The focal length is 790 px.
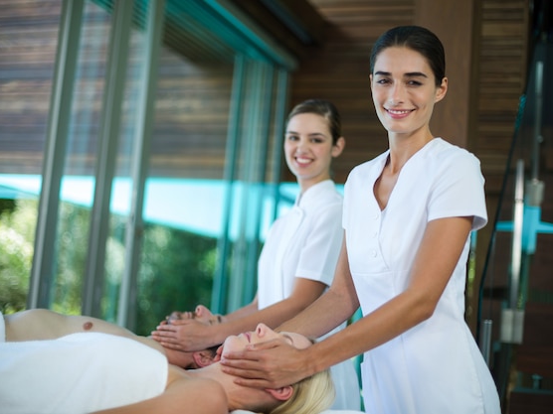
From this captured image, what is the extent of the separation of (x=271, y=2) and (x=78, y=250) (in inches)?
99.9

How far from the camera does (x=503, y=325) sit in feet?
14.5

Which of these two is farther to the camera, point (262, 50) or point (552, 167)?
point (262, 50)

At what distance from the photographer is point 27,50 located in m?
3.91

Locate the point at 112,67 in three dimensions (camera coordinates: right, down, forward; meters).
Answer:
(-0.95, -0.82, 4.57)

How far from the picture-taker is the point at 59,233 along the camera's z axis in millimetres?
4156

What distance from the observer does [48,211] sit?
13.2ft

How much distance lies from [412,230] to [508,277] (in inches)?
105

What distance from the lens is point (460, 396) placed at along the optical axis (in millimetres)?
1860

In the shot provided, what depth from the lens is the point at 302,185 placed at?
9.83 ft

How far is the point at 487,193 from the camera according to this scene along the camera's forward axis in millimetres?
6073

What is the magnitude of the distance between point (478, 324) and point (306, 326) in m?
1.94

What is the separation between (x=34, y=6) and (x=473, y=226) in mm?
2827

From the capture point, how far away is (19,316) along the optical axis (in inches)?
88.7

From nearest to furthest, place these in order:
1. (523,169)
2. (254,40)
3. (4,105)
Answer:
(4,105) < (523,169) < (254,40)

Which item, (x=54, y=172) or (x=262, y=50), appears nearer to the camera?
(x=54, y=172)

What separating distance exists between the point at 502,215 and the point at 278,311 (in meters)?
2.11

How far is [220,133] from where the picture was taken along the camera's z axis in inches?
250

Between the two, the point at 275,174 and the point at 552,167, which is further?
the point at 275,174

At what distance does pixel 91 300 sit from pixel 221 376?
103 inches

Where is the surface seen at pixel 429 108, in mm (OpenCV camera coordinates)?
(396, -256, 2041)

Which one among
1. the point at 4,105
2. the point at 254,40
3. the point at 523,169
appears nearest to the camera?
the point at 4,105

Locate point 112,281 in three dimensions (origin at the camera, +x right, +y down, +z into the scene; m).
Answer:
(-0.98, 0.45, 4.72)
